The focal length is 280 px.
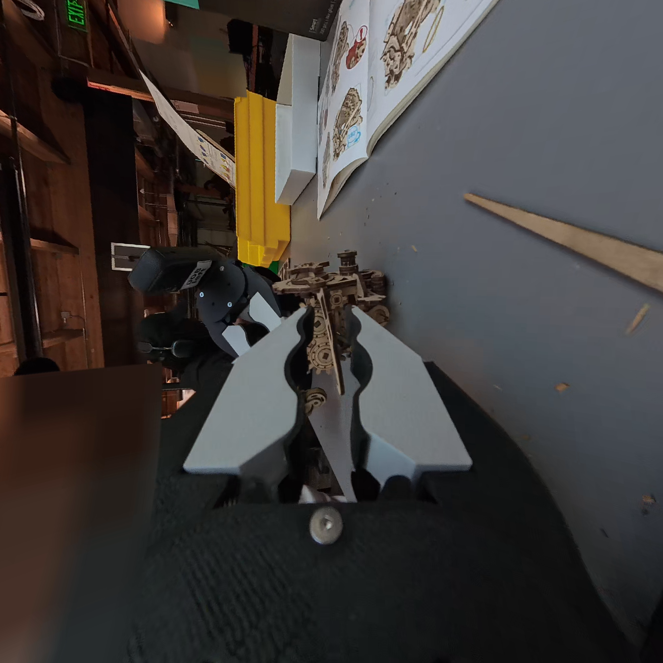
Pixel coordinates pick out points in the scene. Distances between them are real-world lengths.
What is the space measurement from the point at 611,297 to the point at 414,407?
6.0cm

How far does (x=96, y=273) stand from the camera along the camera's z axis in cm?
432.6

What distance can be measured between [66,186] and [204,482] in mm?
5991

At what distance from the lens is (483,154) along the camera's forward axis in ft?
0.370

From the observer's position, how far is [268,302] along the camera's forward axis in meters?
0.293

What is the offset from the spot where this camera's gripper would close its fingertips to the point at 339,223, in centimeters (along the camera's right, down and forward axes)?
(1.0, -9.5, 12.8)

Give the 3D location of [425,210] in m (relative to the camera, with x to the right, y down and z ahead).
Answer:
(0.051, -0.065, 0.149)

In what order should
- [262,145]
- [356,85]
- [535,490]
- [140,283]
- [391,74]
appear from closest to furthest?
[535,490]
[391,74]
[356,85]
[140,283]
[262,145]

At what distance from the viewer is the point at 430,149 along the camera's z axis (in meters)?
0.144

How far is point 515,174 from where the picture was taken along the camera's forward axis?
3.93 inches

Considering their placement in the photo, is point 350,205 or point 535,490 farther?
point 350,205

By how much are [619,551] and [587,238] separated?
8.5cm

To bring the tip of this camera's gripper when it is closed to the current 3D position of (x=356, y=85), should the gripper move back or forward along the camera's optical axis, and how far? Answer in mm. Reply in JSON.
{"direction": "forward", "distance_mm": 62}

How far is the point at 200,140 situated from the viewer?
3.563 ft

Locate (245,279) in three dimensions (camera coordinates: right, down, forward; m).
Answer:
(-0.093, -0.057, 0.301)

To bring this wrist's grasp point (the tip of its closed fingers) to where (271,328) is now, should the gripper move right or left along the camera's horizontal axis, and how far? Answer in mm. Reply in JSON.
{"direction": "left", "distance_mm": 61}

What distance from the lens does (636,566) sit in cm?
7.1

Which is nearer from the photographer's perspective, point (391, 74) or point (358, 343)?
point (358, 343)

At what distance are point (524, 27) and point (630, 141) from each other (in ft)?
0.206

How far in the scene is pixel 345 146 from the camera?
22.7 cm

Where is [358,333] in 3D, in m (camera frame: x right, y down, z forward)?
(0.011, 0.001, 0.109)

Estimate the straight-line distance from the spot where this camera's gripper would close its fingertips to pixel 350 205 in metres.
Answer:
0.140

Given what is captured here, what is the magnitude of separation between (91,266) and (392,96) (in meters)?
5.641

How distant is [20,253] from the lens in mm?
3105

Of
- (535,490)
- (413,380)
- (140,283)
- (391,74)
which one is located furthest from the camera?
(140,283)

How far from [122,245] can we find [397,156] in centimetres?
305.0

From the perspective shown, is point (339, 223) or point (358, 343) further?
point (339, 223)
